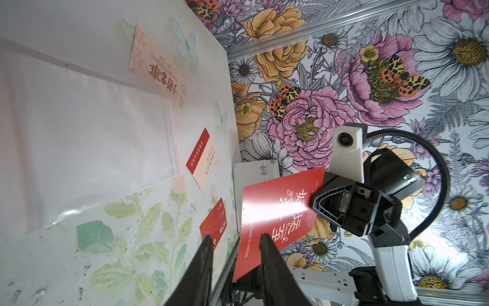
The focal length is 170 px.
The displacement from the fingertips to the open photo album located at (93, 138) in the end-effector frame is 0.170 metres to the left, 0.008 metres up and 0.120 metres forward.
